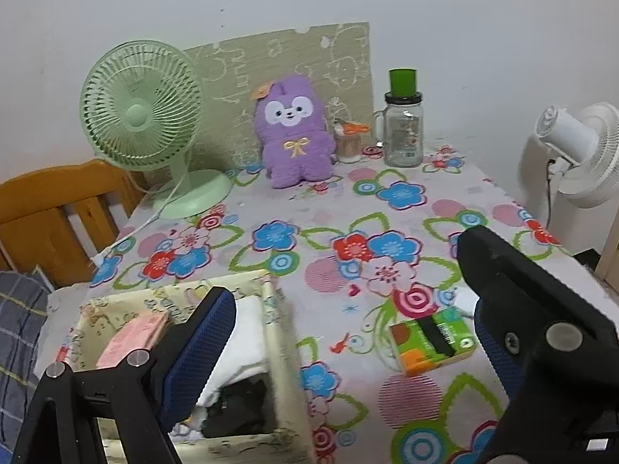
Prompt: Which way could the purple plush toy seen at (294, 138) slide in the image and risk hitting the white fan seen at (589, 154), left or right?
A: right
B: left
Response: A

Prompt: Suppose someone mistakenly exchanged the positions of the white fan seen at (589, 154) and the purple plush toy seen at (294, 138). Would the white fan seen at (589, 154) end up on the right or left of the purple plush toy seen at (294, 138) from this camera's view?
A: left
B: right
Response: A

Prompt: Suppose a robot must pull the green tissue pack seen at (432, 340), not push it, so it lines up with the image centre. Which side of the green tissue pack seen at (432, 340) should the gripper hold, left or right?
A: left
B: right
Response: A

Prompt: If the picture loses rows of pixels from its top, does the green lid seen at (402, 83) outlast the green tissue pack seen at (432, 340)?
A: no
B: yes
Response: A

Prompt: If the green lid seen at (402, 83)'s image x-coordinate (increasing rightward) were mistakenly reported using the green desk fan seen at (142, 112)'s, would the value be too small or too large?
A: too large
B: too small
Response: B

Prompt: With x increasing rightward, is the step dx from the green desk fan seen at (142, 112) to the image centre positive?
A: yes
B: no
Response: A

